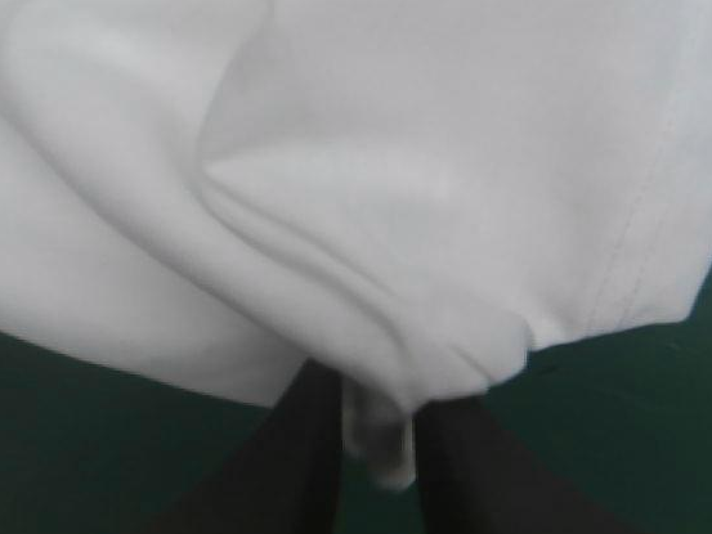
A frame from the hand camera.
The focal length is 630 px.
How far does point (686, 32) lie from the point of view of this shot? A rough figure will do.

About 11 cm from the camera.

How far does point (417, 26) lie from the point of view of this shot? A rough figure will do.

About 11 cm from the camera.

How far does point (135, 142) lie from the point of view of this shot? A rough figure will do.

About 12 cm from the camera.

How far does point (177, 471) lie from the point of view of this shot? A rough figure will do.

About 19 cm from the camera.

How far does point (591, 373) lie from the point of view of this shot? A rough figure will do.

About 15 cm from the camera.

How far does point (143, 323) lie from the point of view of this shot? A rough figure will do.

About 14 cm from the camera.

